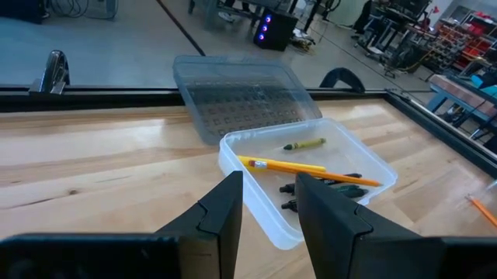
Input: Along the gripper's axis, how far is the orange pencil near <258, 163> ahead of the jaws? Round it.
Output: 16 cm
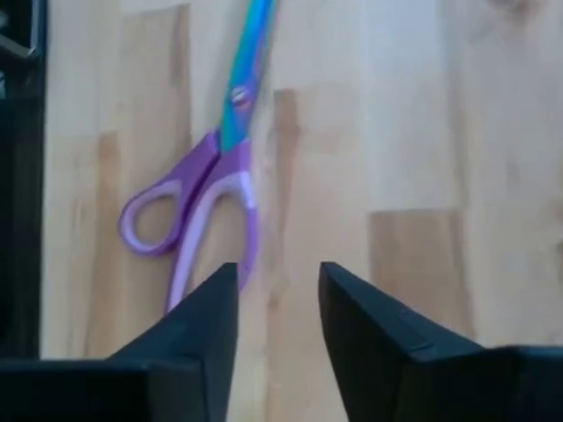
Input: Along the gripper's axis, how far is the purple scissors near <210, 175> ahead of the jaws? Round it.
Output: 10 cm
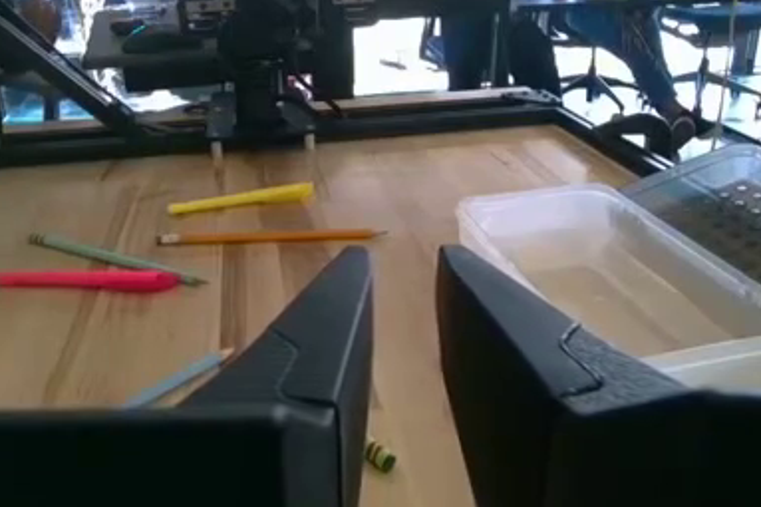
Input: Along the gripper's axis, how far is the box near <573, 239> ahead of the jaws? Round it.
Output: 36 cm
